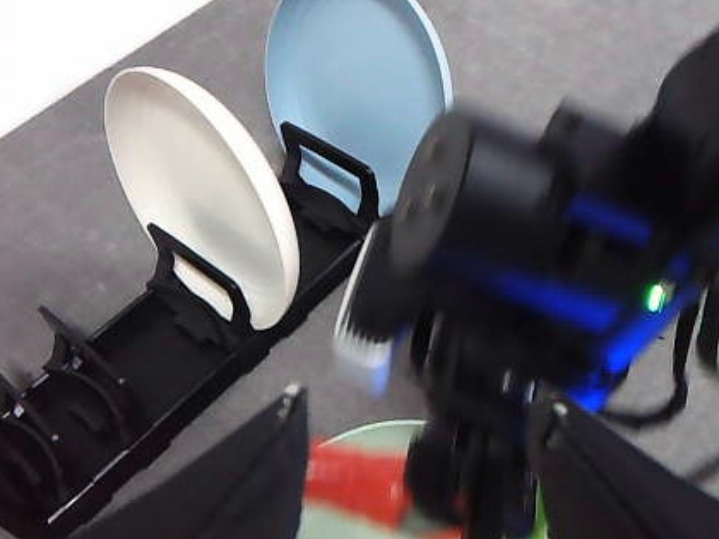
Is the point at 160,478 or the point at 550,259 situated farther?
the point at 160,478

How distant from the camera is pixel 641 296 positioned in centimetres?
26.4

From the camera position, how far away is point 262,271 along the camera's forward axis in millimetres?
559

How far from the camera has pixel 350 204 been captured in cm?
65.4

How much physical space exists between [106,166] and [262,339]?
0.968ft

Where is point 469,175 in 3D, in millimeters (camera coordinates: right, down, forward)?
(35, -30, 241)

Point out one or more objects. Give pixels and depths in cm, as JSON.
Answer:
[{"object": "beige plate", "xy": [194, 194], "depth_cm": 59.4}]

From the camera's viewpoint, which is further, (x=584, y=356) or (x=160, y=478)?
(x=160, y=478)

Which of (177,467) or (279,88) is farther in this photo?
(279,88)

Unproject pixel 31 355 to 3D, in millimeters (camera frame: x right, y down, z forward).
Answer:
(-259, 68, 644)

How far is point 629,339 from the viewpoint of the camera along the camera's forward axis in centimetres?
27.3

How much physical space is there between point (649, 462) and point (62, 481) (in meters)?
0.509

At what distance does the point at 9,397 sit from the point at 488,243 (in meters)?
0.450

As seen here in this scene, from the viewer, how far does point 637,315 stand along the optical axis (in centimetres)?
26.7

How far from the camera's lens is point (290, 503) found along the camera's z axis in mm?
118

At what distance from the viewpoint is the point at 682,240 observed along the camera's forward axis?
255mm

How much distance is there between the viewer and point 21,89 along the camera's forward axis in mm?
834

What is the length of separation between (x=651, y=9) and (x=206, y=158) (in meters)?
0.510
